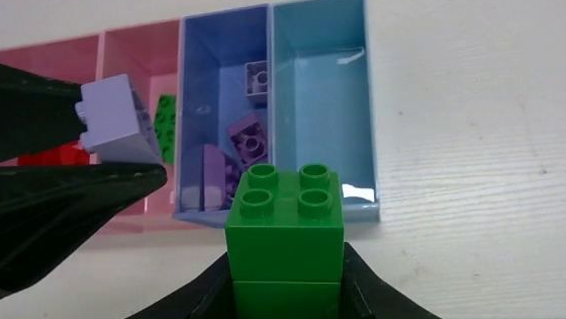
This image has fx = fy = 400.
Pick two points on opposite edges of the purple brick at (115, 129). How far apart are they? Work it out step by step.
Physical size: about 3.7 cm
Edge pixels: (103, 79), (124, 161)
Size in pixels = sqrt((124 - 103)^2 + (161 - 79)^2) = 85 px
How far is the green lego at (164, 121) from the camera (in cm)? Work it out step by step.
Physical size: about 6.6 cm
Edge pixels: (164, 94), (164, 161)
Size in pixels = 161 - 94 = 67 px
Depth = focal length * physical size / size in pixels = 400 * 6.6 / 67 = 39.4 cm
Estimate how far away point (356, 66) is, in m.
0.359
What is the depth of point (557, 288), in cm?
30.0
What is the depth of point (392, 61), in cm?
35.9
